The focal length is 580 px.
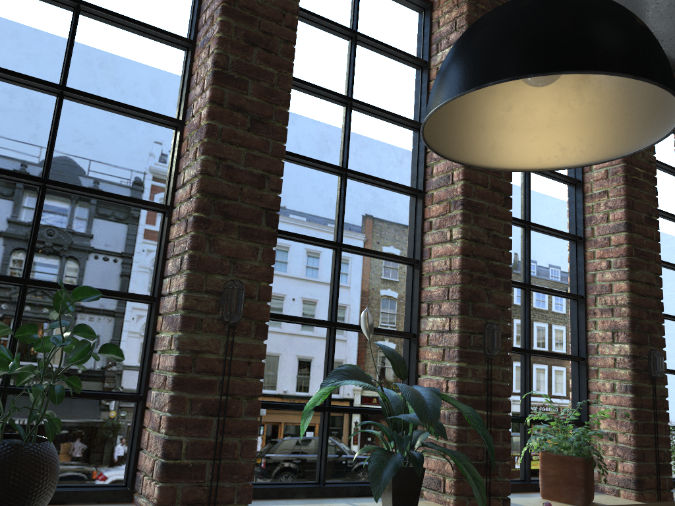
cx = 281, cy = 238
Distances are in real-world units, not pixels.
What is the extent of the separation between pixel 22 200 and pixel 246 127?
80 cm

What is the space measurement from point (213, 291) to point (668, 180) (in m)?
3.57

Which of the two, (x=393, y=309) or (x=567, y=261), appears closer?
(x=393, y=309)

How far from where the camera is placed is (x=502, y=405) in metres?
2.48

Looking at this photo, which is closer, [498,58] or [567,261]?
[498,58]

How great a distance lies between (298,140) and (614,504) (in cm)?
224

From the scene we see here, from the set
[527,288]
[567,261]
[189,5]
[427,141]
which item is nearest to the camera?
[427,141]

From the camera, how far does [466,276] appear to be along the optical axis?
249 centimetres

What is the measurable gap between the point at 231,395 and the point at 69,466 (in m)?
0.58

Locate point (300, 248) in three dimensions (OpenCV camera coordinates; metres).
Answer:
(0.08, 0.04, 2.45)

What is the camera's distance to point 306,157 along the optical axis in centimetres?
249

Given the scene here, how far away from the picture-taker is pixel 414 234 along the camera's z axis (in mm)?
2766

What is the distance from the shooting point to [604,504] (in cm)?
269

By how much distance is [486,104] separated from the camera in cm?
154

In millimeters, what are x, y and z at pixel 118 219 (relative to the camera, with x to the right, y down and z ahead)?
(-587, -66, 2088)

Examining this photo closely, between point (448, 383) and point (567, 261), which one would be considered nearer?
point (448, 383)

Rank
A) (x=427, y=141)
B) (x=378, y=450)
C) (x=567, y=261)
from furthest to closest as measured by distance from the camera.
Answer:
(x=567, y=261) > (x=378, y=450) > (x=427, y=141)

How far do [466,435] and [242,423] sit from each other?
101 centimetres

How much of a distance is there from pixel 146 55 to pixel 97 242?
754 millimetres

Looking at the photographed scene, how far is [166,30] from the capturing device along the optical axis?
7.40 feet

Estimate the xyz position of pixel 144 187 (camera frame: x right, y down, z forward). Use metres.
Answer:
(-0.51, -0.19, 2.15)

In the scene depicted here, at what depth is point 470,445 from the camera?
2.37m

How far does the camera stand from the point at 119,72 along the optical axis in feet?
7.12
